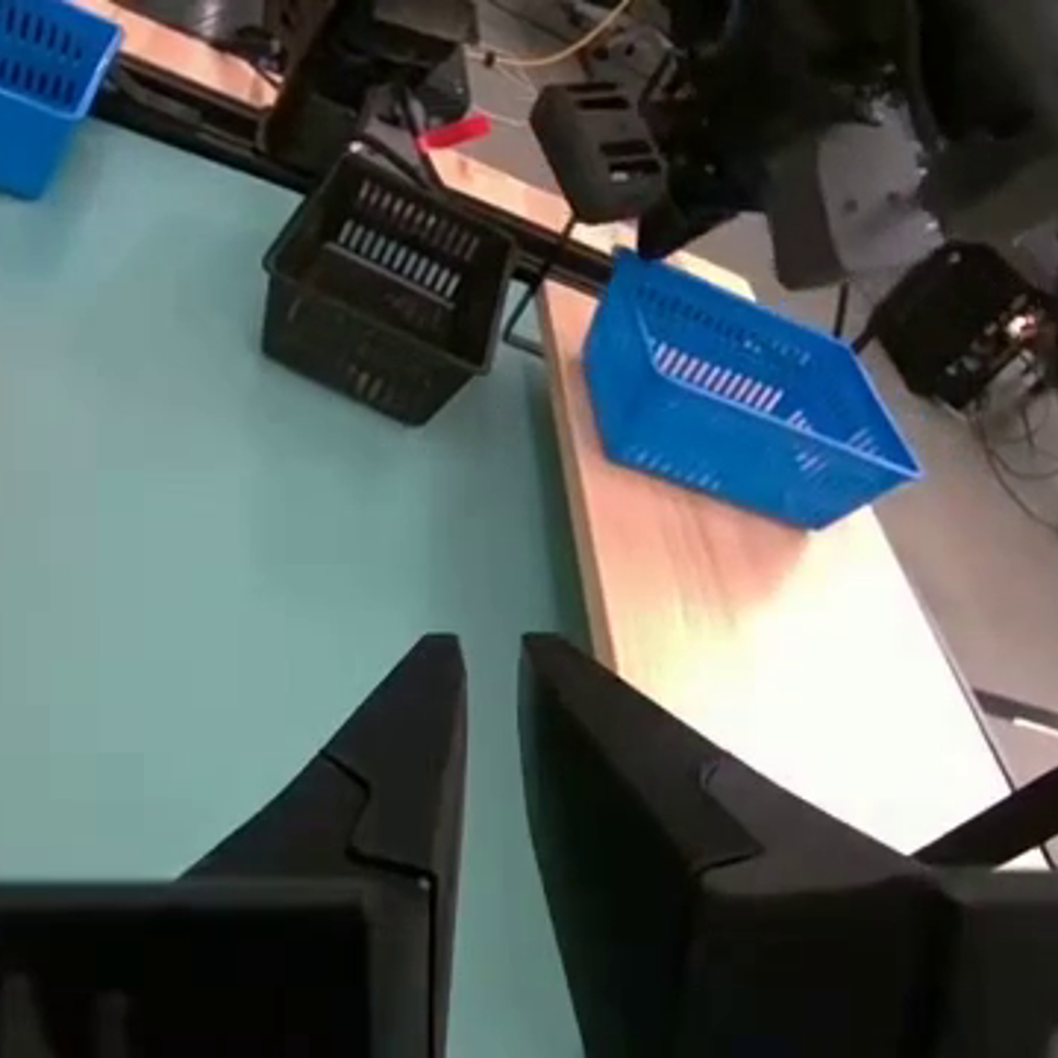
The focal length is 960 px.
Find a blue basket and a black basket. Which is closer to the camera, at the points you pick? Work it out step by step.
Blue basket: at (697, 436), depth ≈ 43.1 cm
Black basket: at (389, 268), depth ≈ 55.1 cm
Comparison: 43.1 < 55.1
Closer to the camera: blue basket
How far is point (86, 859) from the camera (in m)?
0.267
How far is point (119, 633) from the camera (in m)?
0.321
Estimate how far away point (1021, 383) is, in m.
3.466
